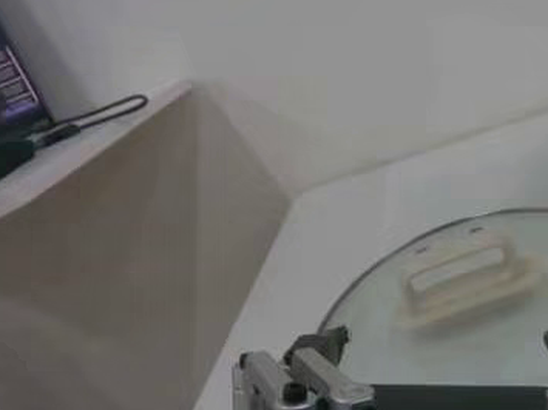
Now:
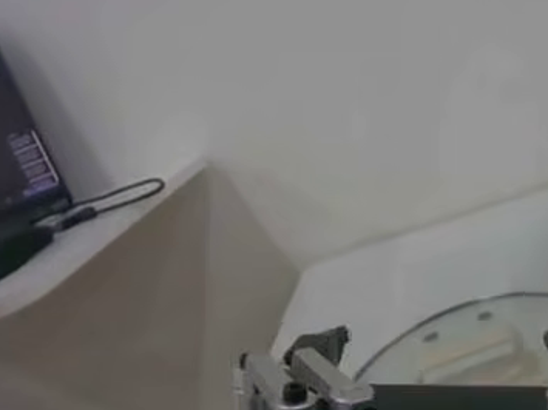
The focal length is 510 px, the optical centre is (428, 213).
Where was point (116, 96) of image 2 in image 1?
[93, 11]
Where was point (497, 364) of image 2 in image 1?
[487, 268]
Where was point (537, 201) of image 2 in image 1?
[532, 125]
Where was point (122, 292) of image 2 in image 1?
[112, 219]
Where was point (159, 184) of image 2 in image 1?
[143, 100]
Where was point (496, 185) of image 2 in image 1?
[490, 109]
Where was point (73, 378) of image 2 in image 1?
[67, 305]
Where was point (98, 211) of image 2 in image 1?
[80, 127]
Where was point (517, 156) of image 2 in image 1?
[512, 79]
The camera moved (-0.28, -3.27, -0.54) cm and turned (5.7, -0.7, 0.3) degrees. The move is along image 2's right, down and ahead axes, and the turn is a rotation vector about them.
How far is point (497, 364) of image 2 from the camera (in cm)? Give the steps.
In image 1: (487, 268)
Lens distortion: small
Without the rotation = (487, 268) rotated by (-5.7, 0.7, -0.3) degrees = (495, 320)
Shift in y = 320 - 364 = -44 px
Pixels from centre = 320 - 213 = 107 px
Depth = (focal length × move down - pixels from centre × move ahead) / shift = (510 × (-3.27) - 107 × (-0.54)) / (-44) = (-1667.7 - (-57.78)) / (-44) = -1609.92 / (-44) = 36.6 cm
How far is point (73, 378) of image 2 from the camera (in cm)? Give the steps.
In image 1: (67, 305)
Lens distortion: small
Without the rotation = (67, 305) rotated by (-5.7, 0.7, -0.3) degrees = (69, 359)
Shift in y = 359 - 378 = -19 px
Pixels from centre = 359 - 213 = 146 px
Depth = (focal length × move down - pixels from centre × move ahead) / shift = (510 × (-3.27) - 146 × (-0.54)) / (-19) = (-1667.7 - (-78.84)) / (-19) = -1588.86 / (-19) = 83.6 cm
